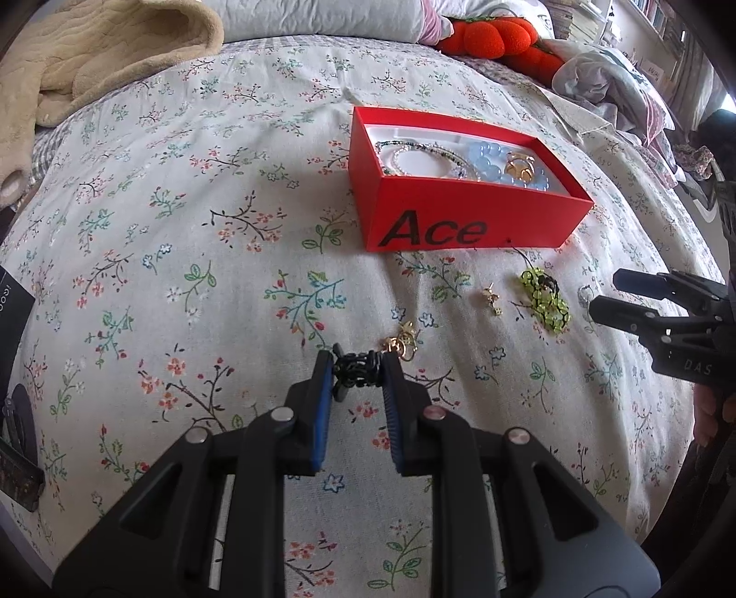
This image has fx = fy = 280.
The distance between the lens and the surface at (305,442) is 7.0 cm.
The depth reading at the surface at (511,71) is 50.6 cm.
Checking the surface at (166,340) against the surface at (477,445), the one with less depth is the surface at (477,445).
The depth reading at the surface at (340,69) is 33.6 cm.
